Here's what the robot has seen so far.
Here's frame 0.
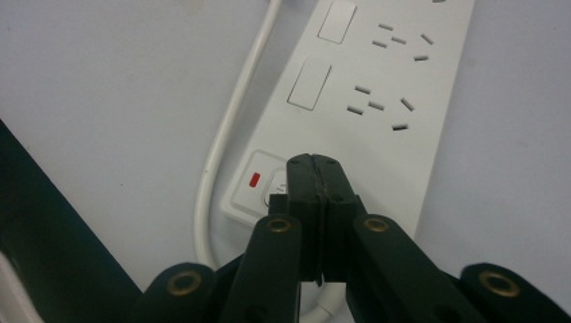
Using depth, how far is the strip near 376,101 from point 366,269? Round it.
11 centimetres
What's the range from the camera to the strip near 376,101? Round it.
15 centimetres
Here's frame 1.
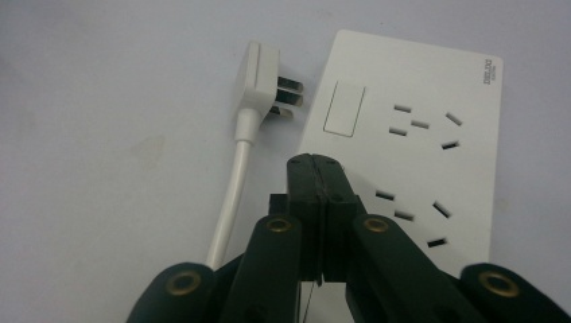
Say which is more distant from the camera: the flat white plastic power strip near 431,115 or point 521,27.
point 521,27
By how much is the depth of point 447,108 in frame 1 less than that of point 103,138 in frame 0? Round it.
3 centimetres
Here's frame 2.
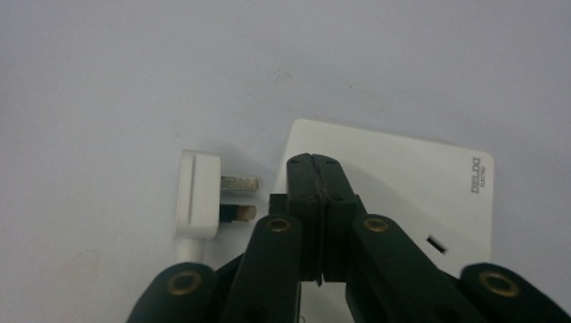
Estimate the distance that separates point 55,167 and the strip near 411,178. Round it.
18 centimetres
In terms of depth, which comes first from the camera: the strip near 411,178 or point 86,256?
the strip near 411,178
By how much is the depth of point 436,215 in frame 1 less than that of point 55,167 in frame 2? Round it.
4 centimetres
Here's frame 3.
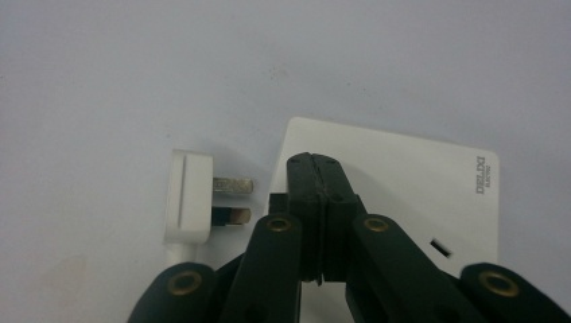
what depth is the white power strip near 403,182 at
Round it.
11 centimetres
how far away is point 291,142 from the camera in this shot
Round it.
12 centimetres
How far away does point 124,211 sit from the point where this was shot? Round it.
14 centimetres
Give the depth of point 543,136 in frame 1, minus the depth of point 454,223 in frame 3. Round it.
5 centimetres
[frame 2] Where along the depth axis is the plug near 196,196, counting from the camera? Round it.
11 centimetres
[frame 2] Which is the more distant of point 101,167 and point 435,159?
point 101,167
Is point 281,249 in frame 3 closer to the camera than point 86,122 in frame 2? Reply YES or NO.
YES
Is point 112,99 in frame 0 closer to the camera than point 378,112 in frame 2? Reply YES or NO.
NO
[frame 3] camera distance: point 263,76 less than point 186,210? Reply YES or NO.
NO
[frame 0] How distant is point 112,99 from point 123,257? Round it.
10 centimetres
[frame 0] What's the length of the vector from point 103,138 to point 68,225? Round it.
5 centimetres
